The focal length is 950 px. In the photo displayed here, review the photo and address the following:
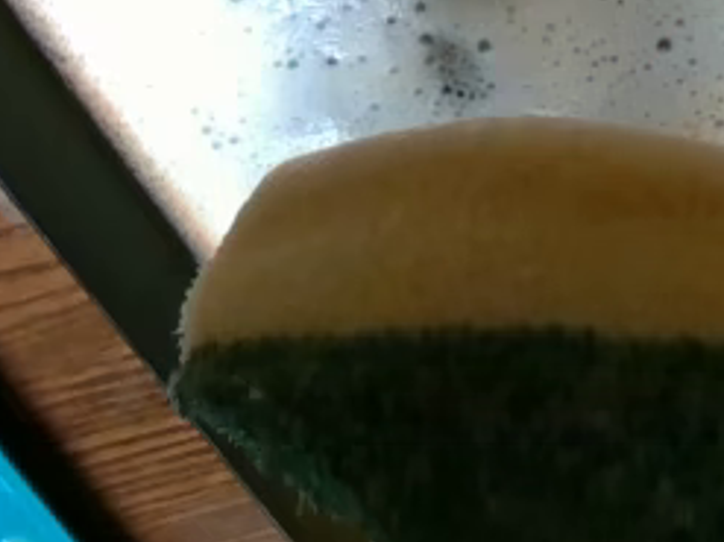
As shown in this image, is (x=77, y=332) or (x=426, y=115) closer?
(x=426, y=115)

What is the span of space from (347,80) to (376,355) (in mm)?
122

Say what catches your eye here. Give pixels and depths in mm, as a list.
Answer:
- sponge [517, 361]: 71 mm

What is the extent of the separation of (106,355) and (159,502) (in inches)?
1.85

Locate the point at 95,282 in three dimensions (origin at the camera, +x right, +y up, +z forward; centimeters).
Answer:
(-4.8, -0.2, 18.6)

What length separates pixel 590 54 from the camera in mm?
178

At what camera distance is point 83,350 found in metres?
0.245

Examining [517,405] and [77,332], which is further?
[77,332]

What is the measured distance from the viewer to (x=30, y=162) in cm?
18.3

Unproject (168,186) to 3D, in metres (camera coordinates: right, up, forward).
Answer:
(-0.038, 0.017, 0.205)

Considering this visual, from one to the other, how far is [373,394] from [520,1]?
0.121 meters

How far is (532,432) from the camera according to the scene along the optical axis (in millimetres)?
70

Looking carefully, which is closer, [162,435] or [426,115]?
[426,115]

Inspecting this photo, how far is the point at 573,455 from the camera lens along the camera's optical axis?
2.74 inches

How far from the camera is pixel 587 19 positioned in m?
0.175

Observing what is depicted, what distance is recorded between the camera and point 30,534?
27.4 cm

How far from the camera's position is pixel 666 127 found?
0.182m
